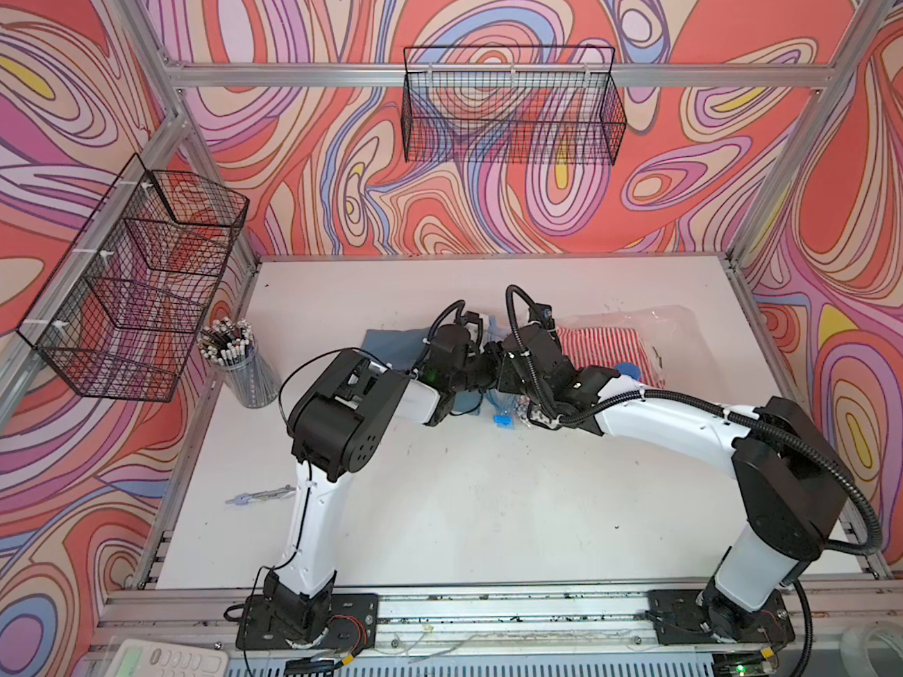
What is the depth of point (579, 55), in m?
0.92
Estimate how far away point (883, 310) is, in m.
0.82
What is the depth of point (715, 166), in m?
1.08
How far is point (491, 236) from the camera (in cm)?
122.6
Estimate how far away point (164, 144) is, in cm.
88.3
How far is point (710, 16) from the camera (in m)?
0.86
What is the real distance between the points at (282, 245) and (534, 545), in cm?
88.3
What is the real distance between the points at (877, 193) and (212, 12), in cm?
113.4
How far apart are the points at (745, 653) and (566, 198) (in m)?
0.87
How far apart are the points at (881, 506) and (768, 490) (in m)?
0.59
